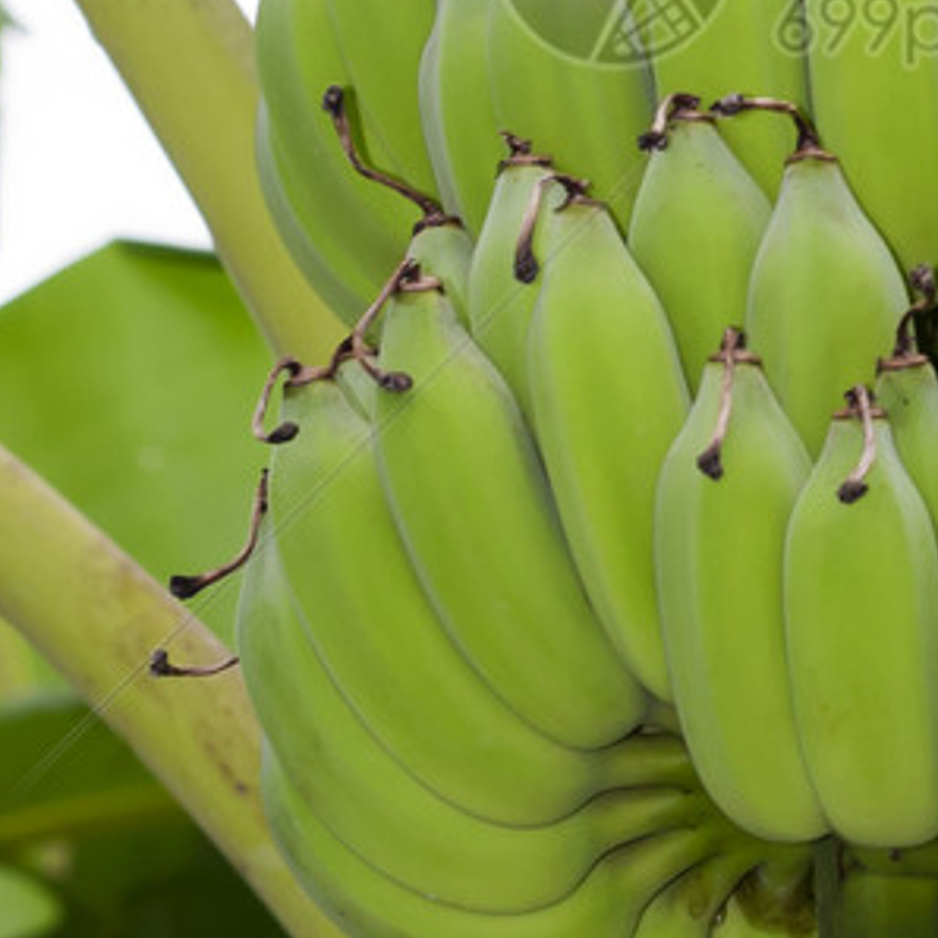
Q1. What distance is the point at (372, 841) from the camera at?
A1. 103.1 cm.

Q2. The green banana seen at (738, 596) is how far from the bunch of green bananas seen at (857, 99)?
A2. 13.9 cm.

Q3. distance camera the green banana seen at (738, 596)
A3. 95.9 cm.

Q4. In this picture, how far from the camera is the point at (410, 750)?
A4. 102.1 cm.

